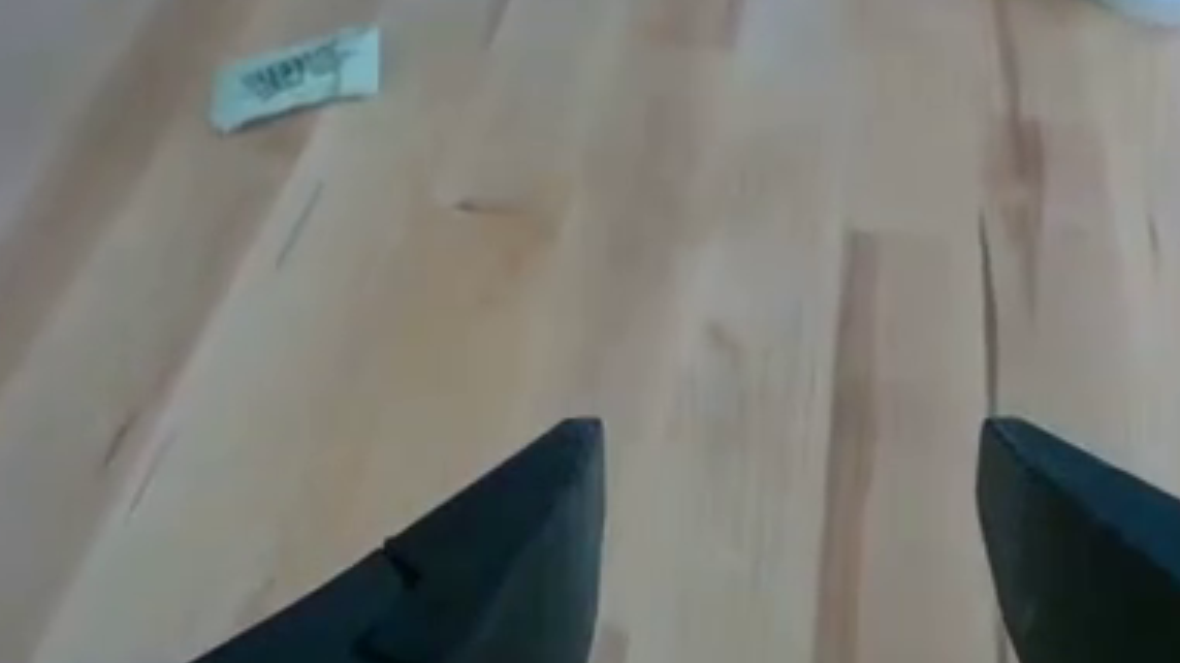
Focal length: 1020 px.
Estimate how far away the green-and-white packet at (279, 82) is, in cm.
32.8
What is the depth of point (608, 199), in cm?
31.9
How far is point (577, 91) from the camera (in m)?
0.348
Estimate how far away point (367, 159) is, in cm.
32.3
